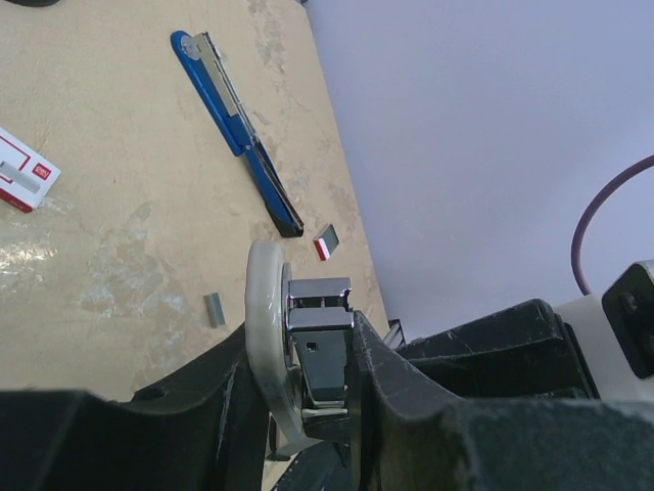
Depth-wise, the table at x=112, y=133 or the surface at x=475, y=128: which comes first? table at x=112, y=133
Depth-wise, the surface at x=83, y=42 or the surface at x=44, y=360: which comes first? surface at x=44, y=360
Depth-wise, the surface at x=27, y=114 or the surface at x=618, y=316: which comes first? surface at x=618, y=316
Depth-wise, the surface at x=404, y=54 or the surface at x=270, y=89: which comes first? surface at x=270, y=89
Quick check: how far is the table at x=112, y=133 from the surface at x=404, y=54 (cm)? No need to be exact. 62
